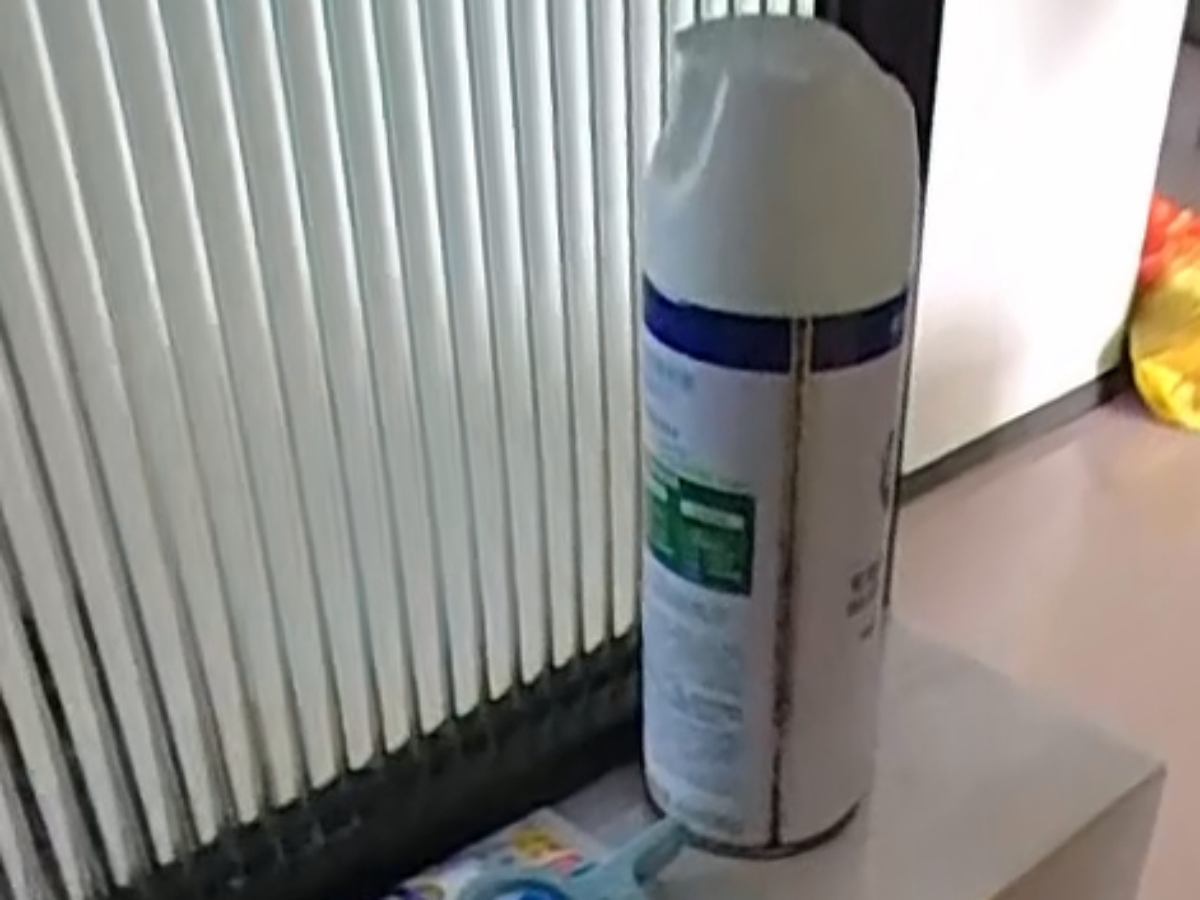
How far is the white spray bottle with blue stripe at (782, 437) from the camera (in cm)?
42.0
